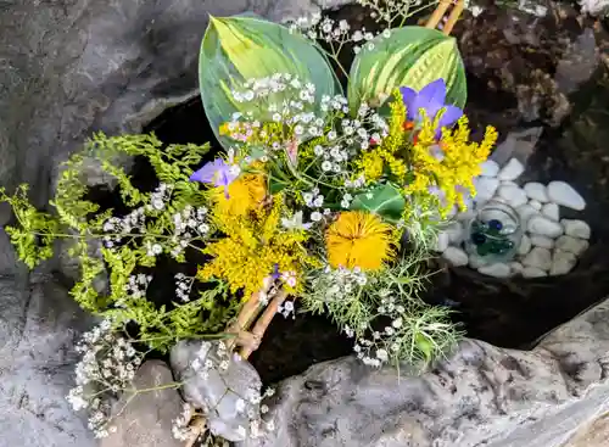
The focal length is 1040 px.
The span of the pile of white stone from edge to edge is 18.3 cm.
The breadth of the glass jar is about 7.1 cm.
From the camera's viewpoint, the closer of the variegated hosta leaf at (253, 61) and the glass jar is the variegated hosta leaf.
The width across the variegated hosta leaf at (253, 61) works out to 14.5 cm.
